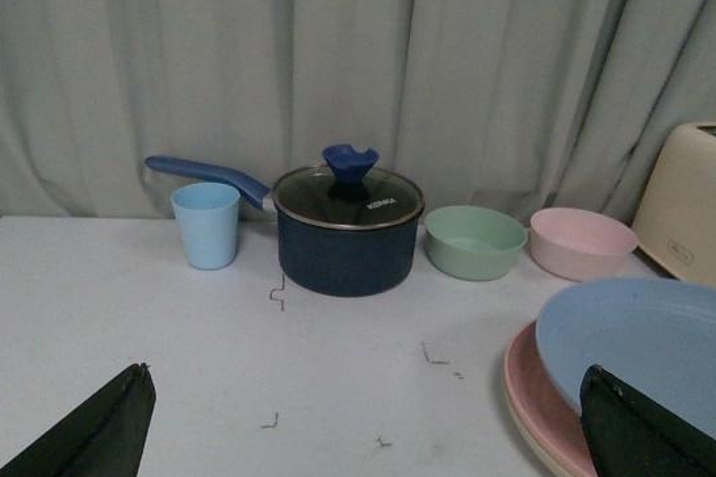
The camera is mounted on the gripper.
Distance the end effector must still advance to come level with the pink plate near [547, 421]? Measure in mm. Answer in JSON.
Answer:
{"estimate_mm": 210}
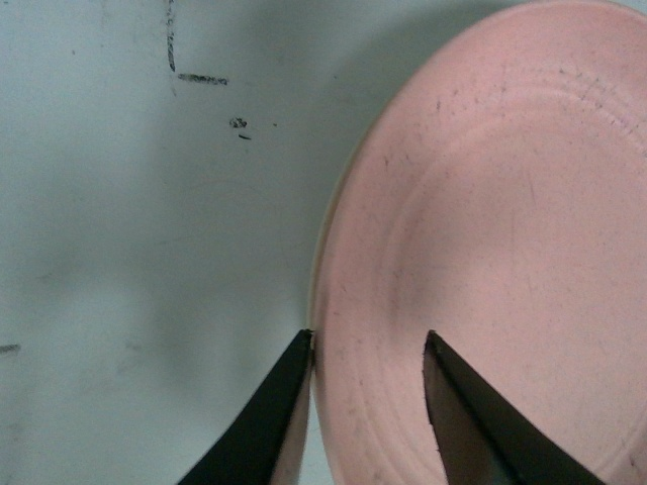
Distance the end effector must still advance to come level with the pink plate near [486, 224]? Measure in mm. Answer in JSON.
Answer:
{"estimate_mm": 59}
